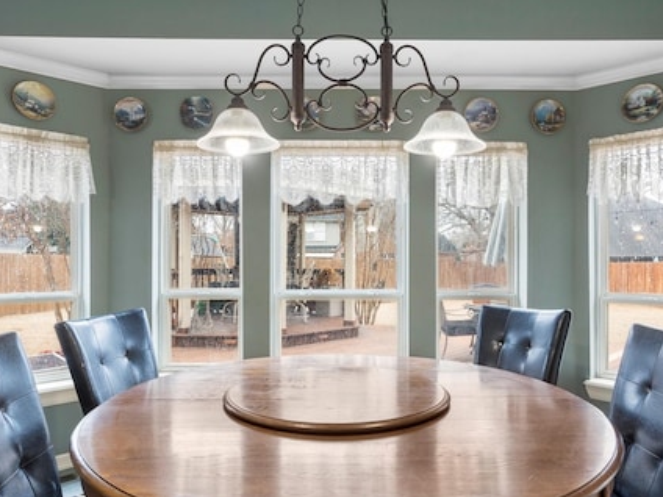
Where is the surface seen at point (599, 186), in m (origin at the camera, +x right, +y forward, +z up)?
(1.55, 2.94, 0.36)

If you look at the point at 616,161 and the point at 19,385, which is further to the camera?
the point at 616,161

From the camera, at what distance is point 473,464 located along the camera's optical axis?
3.47ft

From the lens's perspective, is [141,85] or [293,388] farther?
[141,85]

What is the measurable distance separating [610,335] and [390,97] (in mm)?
2286

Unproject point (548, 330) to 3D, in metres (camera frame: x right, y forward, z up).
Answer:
(0.89, 2.09, -0.34)

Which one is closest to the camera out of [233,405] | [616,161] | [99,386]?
[233,405]

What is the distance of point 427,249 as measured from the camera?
309 cm

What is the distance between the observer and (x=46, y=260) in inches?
117

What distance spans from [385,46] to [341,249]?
1.80 meters

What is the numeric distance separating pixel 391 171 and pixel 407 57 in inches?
25.4

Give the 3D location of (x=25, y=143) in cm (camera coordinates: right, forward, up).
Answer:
(-166, 282, 57)

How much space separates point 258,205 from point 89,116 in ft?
3.65

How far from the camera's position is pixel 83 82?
9.84 ft

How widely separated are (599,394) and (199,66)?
2931 mm

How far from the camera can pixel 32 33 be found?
247 centimetres

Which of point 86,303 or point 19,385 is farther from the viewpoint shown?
point 86,303

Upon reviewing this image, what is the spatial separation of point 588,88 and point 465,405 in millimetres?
2349

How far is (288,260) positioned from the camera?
317 cm

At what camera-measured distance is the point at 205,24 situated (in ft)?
8.12

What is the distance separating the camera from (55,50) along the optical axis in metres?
2.68

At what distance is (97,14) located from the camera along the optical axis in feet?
8.08

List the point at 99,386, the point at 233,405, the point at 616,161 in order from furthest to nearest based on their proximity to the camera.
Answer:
the point at 616,161 > the point at 99,386 > the point at 233,405
